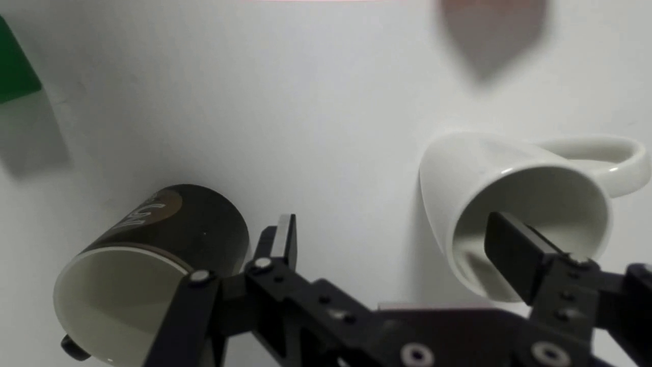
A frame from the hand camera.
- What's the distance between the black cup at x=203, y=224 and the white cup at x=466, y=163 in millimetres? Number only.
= 159
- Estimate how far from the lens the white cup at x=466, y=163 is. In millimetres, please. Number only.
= 174
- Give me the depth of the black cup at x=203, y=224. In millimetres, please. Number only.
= 223
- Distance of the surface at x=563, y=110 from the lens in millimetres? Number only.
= 232
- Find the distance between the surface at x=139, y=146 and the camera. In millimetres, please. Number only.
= 253
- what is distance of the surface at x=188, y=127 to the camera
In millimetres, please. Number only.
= 246
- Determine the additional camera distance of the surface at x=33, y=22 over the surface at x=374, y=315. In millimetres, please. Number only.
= 142
